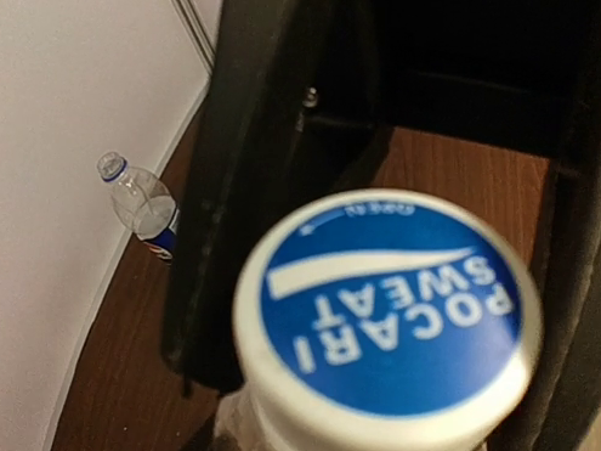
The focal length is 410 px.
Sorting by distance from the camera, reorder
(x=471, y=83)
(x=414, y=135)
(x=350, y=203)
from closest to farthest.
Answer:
(x=350, y=203) < (x=471, y=83) < (x=414, y=135)

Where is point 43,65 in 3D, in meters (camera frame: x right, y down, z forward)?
(-0.388, -0.231, 0.495)

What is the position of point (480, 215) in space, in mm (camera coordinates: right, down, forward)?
(225, -11, 478)

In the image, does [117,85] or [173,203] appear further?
[117,85]

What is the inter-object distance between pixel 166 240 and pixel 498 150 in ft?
1.492

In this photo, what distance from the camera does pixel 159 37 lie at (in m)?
0.732

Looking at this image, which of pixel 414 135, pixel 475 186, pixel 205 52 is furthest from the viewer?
pixel 205 52

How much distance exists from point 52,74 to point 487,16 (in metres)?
0.636

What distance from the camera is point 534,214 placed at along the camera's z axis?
44.9cm

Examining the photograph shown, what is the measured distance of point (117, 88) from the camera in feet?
2.109

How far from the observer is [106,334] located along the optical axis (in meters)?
0.548

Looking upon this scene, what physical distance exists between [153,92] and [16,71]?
30.6 centimetres

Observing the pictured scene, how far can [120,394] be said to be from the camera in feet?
1.588

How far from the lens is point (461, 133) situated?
9.4 centimetres

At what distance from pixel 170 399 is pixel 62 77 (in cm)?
48.9

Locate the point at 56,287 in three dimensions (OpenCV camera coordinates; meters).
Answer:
(-0.371, 0.095, 0.542)

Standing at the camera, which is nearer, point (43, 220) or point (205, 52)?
point (43, 220)

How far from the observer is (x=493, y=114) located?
0.087 metres

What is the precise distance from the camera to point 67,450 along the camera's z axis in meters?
0.454

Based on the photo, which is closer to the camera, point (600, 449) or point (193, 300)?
point (193, 300)

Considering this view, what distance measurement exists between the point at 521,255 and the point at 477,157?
0.167 meters

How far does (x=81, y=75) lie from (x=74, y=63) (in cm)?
2.4

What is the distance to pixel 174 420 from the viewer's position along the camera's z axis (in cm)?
44.3
